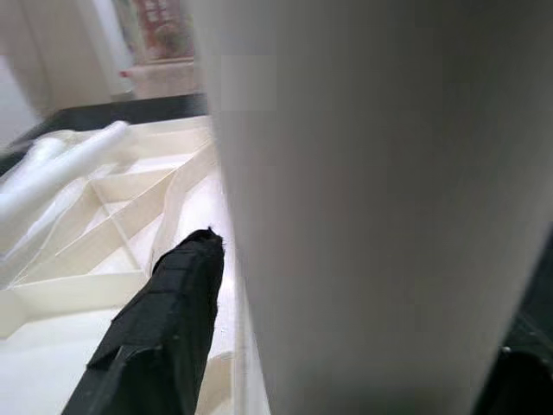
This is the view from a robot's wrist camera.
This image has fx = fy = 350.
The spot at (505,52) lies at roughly 5.4 cm from the camera.
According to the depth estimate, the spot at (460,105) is 5.4 cm from the camera.
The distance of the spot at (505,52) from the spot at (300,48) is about 3.2 cm.
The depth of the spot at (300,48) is 5.5 cm.
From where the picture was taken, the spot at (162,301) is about 6.7 cm away.
